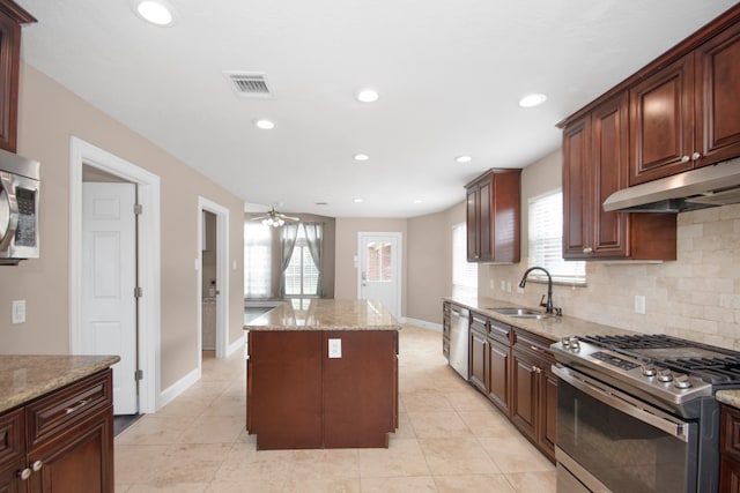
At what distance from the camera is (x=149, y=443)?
2.74m

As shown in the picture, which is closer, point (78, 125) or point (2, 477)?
point (2, 477)

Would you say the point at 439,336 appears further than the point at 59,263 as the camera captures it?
Yes

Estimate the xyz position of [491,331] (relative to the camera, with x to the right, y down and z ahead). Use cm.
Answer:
(109, 76, 329)

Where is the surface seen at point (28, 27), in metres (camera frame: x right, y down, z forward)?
(-1.53, -0.98, 1.65)

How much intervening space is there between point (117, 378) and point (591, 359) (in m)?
3.63

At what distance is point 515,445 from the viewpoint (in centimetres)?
274

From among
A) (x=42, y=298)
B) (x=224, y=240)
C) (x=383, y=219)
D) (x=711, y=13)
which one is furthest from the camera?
(x=383, y=219)

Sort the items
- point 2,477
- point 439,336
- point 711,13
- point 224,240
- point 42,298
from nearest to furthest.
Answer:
point 2,477 → point 711,13 → point 42,298 → point 224,240 → point 439,336

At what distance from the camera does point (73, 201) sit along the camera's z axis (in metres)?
2.26

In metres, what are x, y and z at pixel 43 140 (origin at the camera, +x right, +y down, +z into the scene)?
(-1.82, -0.59, 2.05)

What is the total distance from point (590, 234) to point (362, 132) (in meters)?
1.77

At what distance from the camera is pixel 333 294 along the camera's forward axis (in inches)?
334

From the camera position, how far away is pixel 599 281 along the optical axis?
2.76 metres

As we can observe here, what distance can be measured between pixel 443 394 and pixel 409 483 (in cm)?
158

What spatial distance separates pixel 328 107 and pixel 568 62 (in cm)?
140

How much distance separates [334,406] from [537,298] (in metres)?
2.23

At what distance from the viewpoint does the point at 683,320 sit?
2.08 meters

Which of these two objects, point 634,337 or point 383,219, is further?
point 383,219

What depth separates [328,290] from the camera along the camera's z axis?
8.64m

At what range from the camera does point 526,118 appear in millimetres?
2600

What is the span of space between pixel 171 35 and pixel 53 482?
72.2 inches

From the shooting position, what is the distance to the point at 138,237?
10.6 feet
